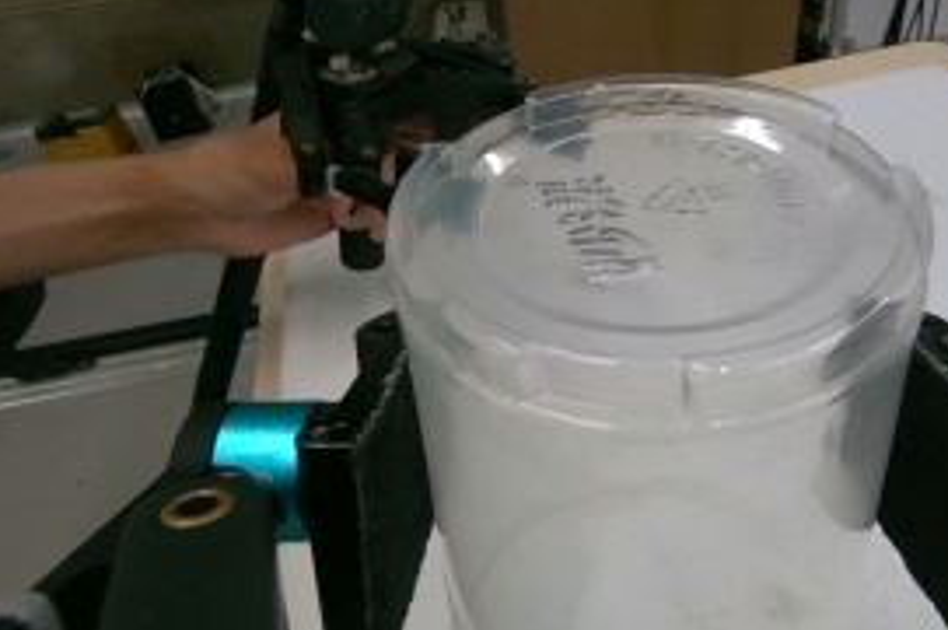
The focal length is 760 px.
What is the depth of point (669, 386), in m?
0.067
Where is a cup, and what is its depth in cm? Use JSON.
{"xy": [659, 411], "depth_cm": 6.8}
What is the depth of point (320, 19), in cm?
30.8
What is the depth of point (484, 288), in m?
0.074
